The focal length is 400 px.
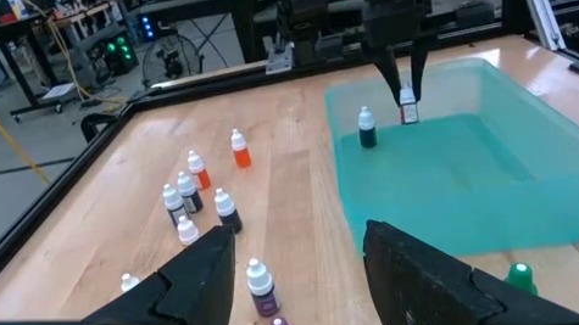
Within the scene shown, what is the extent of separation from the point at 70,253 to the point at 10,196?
278.4cm

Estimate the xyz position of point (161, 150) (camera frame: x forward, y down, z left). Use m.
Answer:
(0.603, -0.019, 0.200)

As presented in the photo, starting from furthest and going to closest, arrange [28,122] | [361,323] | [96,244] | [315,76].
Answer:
[28,122] → [315,76] → [96,244] → [361,323]

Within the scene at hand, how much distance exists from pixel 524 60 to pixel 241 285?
21.11 inches

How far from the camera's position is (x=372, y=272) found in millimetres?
100

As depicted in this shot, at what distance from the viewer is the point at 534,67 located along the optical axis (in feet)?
1.89

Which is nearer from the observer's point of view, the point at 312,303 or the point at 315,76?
the point at 312,303

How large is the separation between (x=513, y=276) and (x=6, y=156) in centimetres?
393.4

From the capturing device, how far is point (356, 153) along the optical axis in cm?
47.2

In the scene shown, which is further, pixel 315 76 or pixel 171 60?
pixel 171 60

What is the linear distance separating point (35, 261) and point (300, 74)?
1.723 feet

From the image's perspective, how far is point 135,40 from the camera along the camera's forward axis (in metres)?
4.61

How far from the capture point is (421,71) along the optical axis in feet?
1.45

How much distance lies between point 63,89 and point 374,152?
4.22 metres

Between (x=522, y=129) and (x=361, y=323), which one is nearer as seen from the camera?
(x=361, y=323)

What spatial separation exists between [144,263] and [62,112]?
160.85 inches

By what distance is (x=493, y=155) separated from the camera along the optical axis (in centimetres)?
41.3

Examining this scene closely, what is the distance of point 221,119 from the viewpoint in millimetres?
654

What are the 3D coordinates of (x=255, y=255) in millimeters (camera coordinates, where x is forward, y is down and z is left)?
(359, 84, 32)

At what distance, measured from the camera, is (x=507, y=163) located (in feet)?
1.30

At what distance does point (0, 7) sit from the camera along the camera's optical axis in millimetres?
3409

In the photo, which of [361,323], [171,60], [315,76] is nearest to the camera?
[361,323]

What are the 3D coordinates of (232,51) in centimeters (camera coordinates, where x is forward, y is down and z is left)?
(332.8, -94.2, 49.2)
